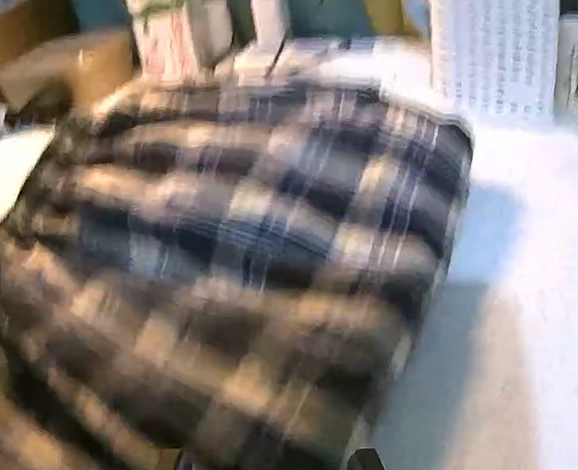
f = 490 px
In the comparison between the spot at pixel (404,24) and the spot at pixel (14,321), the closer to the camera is the spot at pixel (14,321).
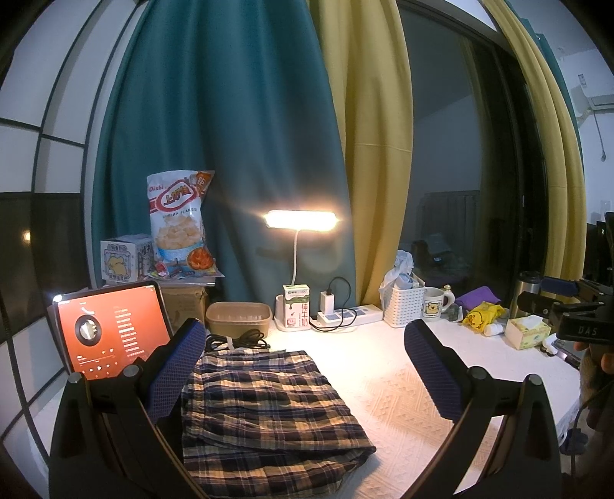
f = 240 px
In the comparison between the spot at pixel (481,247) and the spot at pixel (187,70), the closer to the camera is the spot at pixel (187,70).
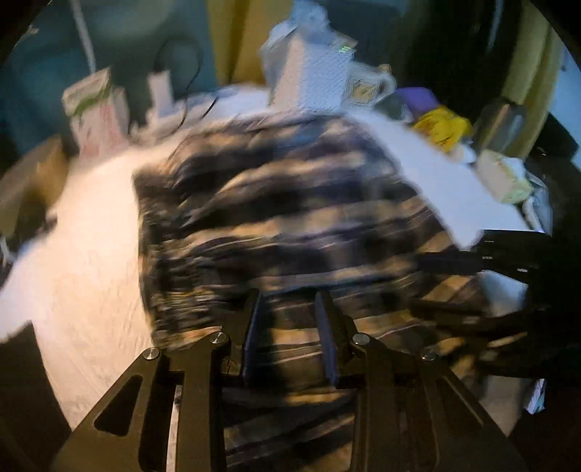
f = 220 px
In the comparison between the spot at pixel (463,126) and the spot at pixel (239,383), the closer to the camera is the spot at pixel (239,383).
